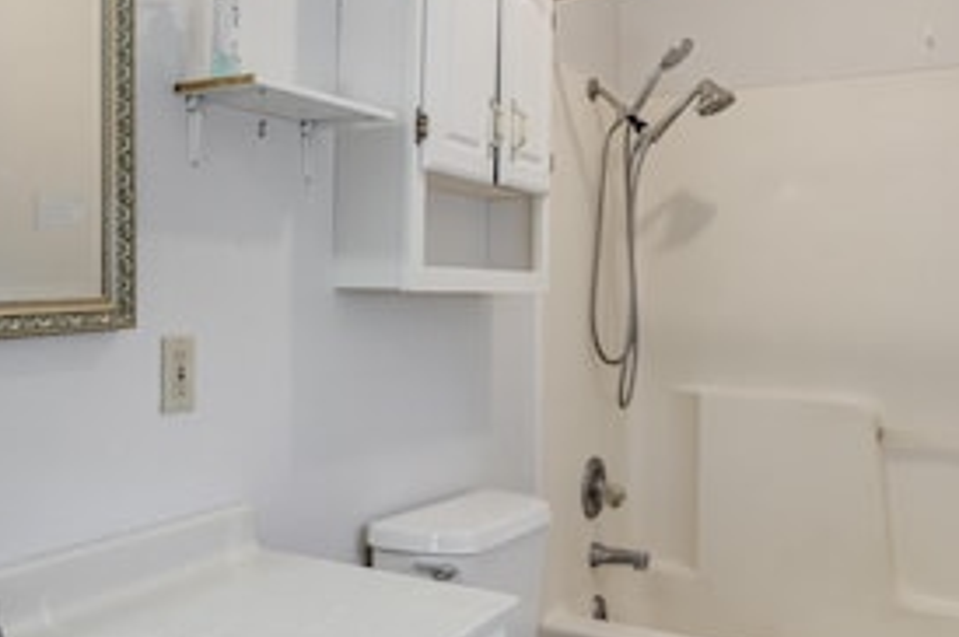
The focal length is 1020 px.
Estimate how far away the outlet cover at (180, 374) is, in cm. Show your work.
Opposite edges: (178, 334), (177, 414)
Actual span ≈ 11.9 cm
Span in the image = √((178 − 177)² + (414 − 334)²) = 80 px
Distance = focal length × actual span ÷ span in the image = 1020 × 11.9 ÷ 80 = 151.7 cm
